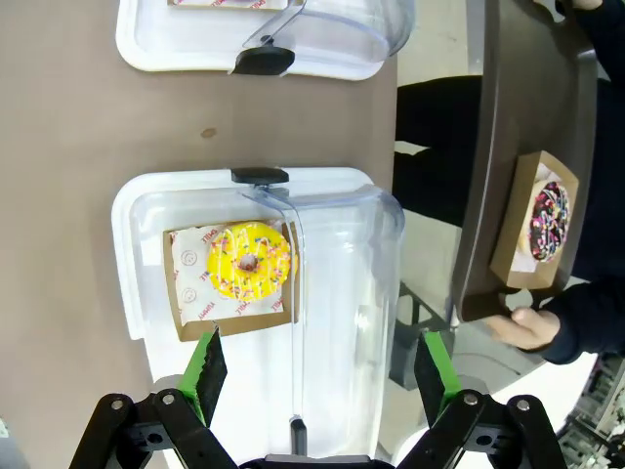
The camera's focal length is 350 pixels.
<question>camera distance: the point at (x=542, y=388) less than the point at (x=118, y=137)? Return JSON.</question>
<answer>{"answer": false}</answer>
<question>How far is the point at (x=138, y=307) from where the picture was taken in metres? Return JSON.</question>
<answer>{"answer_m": 0.349}</answer>
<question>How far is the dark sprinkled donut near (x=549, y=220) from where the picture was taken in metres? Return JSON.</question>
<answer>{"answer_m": 0.318}</answer>
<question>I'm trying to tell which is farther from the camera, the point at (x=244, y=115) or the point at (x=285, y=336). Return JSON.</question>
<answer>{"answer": "point at (x=285, y=336)"}</answer>
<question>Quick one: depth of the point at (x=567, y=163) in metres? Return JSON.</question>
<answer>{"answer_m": 0.357}</answer>
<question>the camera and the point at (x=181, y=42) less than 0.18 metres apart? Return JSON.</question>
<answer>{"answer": false}</answer>
